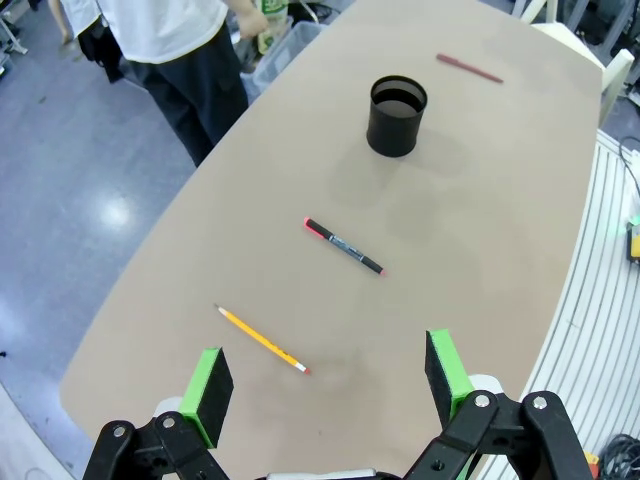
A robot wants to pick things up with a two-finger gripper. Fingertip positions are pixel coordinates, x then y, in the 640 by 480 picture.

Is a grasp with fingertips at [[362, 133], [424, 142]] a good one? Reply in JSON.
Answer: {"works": false, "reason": "slips"}

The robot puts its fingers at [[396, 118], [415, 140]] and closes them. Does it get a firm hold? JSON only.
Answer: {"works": true}

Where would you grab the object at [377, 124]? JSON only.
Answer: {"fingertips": [[364, 122], [425, 130]]}

